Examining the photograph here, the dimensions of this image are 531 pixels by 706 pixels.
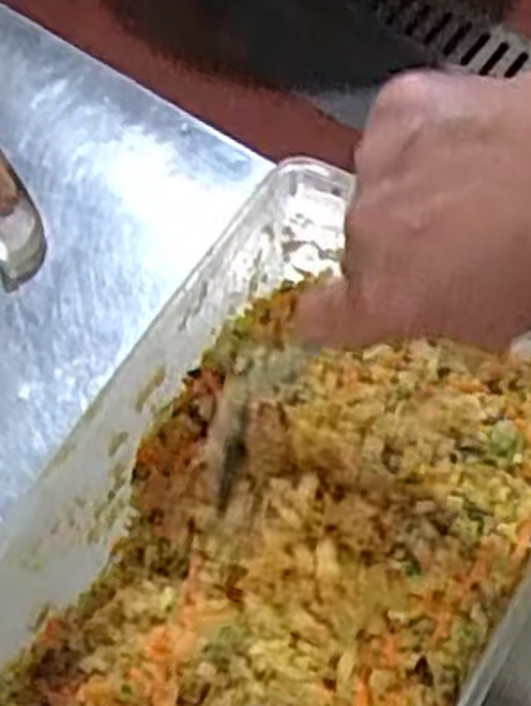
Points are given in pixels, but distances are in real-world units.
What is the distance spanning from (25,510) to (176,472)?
3.56 inches

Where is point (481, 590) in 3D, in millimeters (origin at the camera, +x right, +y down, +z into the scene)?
(87, 96, 428)

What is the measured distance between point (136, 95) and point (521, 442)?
350 mm

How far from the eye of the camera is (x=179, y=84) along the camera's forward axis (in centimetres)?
177.1

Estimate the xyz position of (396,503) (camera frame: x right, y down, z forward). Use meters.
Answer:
(0.052, 0.059, 0.427)

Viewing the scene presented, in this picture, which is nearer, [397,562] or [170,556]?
[397,562]

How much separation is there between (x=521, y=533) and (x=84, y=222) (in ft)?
1.08

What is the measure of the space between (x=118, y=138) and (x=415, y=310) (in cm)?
38.5

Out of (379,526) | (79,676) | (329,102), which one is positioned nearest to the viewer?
(379,526)

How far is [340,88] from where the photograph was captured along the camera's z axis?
1.80m

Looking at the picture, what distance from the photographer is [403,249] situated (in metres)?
0.34

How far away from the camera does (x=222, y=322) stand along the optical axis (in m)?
0.52

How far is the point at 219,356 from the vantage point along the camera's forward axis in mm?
516

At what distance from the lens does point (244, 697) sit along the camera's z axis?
425 millimetres

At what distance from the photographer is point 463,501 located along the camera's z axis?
452 mm

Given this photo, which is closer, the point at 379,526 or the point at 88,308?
the point at 379,526

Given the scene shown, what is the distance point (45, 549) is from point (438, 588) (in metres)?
0.16

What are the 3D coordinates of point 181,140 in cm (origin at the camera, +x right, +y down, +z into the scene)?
(-4.9, -12.6, 68.1)

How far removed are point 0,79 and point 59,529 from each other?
340mm

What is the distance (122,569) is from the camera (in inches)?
20.46

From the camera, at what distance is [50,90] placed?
0.70 metres

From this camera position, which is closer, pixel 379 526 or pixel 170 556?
pixel 379 526

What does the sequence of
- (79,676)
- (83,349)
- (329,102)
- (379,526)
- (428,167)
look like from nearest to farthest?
(428,167)
(379,526)
(79,676)
(83,349)
(329,102)
